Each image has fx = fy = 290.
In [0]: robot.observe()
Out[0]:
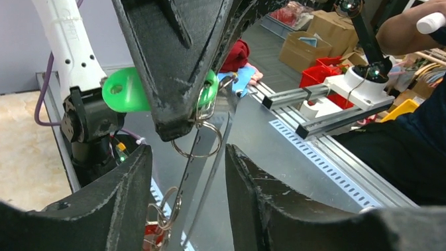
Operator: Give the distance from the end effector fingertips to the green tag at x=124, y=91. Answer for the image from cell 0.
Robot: 1.9 in
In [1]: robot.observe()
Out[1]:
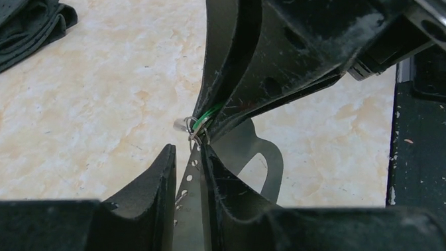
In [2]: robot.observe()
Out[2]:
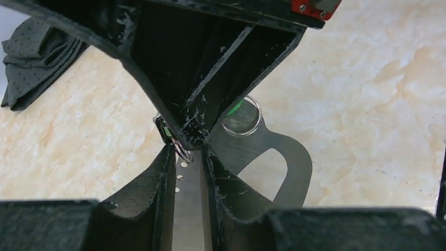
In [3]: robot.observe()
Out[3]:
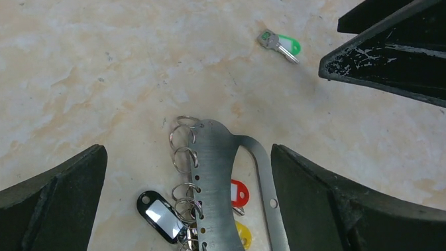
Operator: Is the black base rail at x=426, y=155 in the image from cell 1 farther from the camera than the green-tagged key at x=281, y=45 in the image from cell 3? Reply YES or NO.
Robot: NO
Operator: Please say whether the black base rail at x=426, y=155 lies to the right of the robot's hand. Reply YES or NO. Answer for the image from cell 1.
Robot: YES
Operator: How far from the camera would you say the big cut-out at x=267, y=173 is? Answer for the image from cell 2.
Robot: 9.6 in
